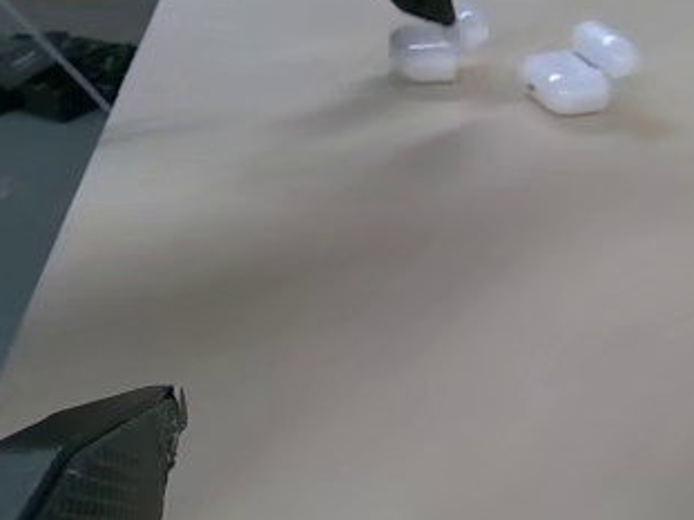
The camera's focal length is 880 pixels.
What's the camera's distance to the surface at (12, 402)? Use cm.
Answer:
29.3 centimeters
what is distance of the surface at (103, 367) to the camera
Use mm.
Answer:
306 millimeters
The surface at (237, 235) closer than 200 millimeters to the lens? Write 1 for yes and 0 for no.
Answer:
0
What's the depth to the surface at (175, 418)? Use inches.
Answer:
4.1 inches
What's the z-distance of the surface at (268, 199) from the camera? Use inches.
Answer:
15.7 inches
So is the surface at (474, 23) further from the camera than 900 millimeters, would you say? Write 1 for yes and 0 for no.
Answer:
0
